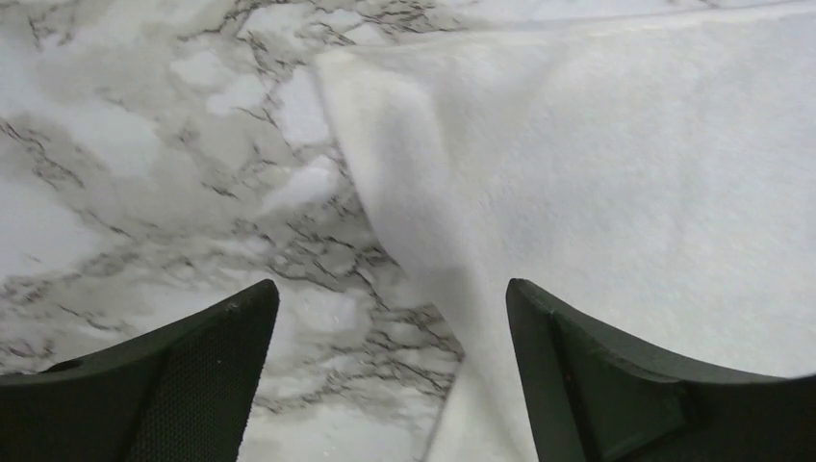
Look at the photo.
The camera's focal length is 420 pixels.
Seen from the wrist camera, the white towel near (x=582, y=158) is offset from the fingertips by 4 inches to the right.
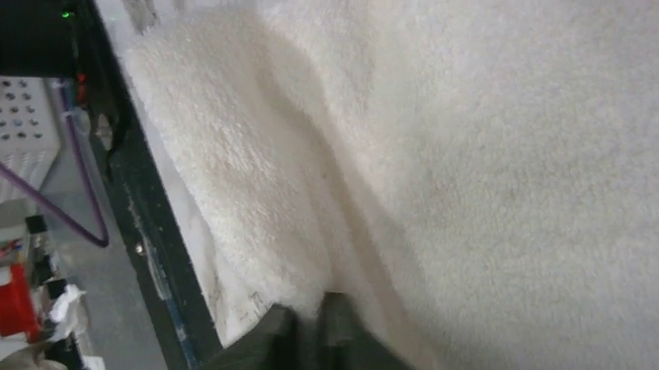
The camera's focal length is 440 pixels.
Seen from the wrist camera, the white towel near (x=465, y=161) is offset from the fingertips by 2 inches to the right.
